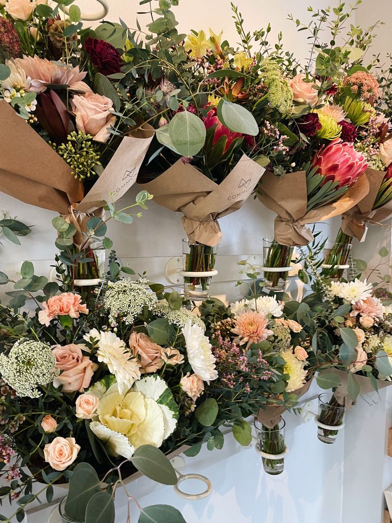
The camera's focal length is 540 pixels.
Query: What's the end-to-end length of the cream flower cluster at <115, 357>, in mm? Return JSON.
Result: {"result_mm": 105}
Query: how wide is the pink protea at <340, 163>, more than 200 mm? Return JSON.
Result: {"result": false}
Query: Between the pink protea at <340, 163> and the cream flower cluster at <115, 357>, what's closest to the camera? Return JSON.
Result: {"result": "cream flower cluster"}
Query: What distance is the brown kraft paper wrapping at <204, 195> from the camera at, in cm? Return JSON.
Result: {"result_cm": 104.9}
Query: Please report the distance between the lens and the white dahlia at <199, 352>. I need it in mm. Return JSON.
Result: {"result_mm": 902}
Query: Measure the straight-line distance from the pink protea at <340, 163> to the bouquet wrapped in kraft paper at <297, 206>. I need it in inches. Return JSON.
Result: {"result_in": 5.0}
